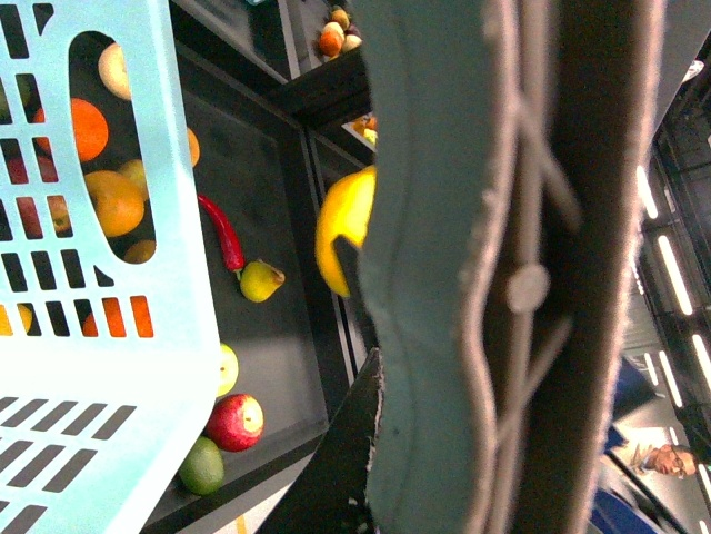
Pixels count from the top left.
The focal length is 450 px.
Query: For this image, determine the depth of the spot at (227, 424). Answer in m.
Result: It's 0.628 m away.
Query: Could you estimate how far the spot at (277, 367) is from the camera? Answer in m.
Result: About 0.822 m from the camera.
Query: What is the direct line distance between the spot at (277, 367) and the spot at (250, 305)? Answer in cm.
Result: Looks like 12.7 cm.
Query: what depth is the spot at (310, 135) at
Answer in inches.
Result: Approximately 40.9 in.
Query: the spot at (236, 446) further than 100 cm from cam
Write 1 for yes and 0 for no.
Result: 0
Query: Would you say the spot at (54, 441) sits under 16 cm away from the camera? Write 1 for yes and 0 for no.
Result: 0
